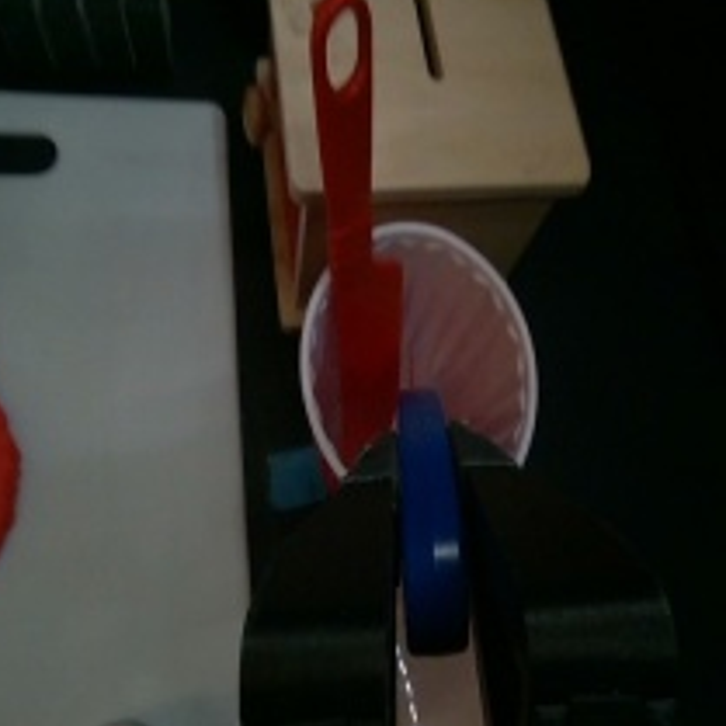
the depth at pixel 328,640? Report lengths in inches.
2.8
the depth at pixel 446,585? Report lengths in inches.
3.9
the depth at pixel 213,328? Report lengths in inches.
11.9
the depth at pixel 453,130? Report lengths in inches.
9.0
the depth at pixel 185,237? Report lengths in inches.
12.4
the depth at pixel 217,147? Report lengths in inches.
13.2
